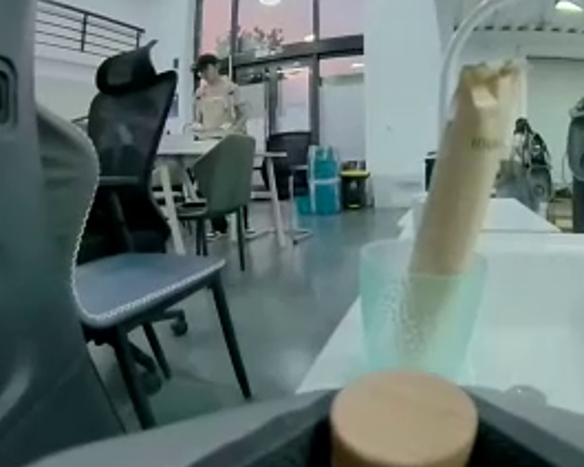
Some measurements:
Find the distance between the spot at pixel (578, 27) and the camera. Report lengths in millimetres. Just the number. 2846
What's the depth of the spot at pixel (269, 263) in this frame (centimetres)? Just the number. 226.5
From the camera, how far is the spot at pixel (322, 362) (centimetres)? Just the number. 20.2
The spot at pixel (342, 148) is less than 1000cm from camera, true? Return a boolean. true
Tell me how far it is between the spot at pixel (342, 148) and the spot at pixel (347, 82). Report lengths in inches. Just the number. 40.4
